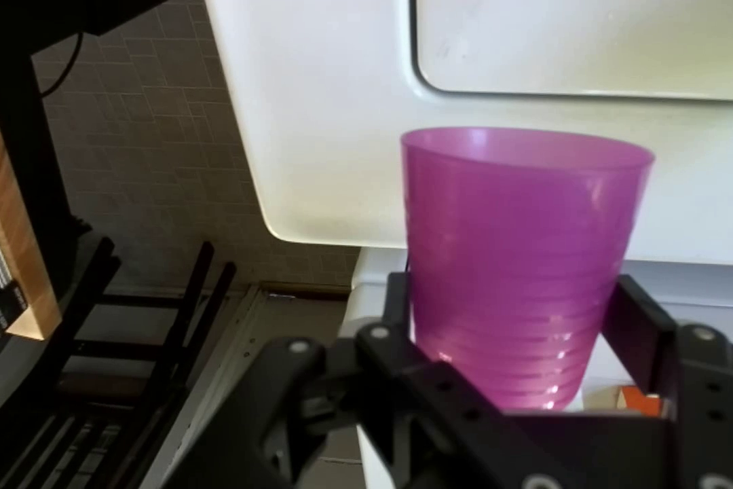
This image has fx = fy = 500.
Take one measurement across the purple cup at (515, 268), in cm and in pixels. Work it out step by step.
Actual size ≈ 6.0 cm
Edge pixels: (410, 263), (617, 274)
Size in the image = √((617 - 410)² + (274 - 263)²) = 207 px
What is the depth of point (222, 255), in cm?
156.0
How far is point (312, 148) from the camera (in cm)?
24.0
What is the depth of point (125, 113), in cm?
128.4
